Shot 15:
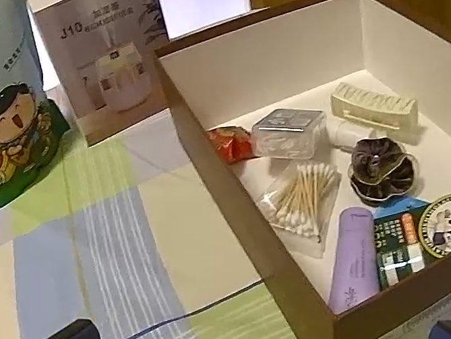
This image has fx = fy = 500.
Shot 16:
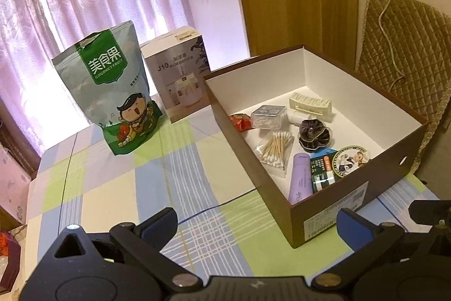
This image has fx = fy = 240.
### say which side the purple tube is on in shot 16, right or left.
Right.

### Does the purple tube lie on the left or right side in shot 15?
Right.

